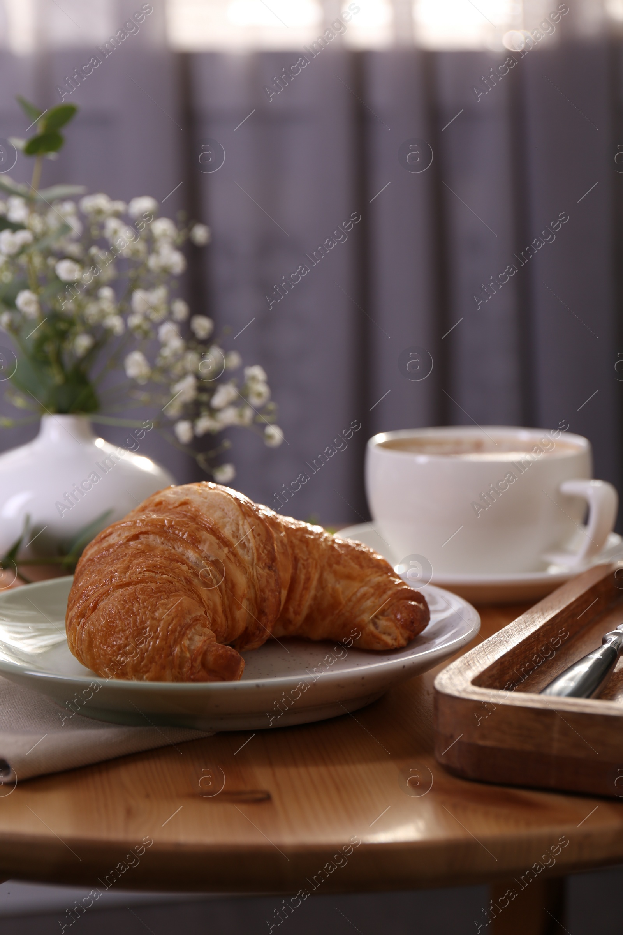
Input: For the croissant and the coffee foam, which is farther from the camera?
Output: The coffee foam.
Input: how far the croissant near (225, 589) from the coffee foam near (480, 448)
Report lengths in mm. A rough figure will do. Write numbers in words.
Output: Two hundred thirty-nine millimetres.
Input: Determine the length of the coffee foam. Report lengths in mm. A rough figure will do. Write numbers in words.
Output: One hundred one millimetres.
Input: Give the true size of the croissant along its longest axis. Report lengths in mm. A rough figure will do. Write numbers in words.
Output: One hundred twenty-four millimetres.
